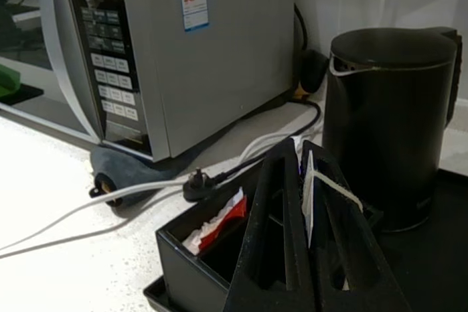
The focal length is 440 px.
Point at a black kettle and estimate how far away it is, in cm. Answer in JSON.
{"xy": [392, 64], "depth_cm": 37.3}
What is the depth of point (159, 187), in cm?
52.5
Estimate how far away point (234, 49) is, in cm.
60.5
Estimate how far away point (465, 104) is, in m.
0.64
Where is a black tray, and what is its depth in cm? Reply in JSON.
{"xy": [440, 255], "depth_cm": 42.3}
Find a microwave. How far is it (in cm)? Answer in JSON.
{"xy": [118, 29], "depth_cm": 46.8}
